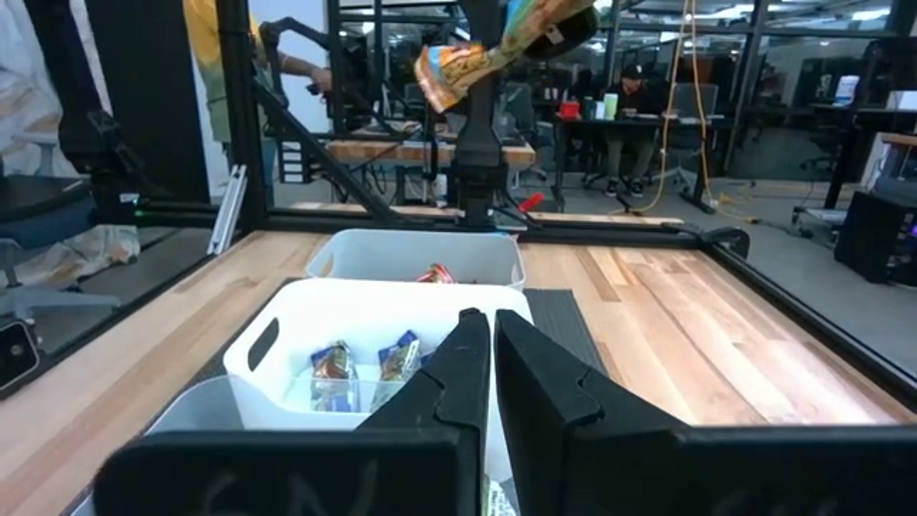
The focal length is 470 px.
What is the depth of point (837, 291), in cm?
260.6
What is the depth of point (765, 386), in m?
0.407
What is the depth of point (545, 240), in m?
0.750
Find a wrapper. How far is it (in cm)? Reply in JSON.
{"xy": [335, 393], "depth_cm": 33.7}
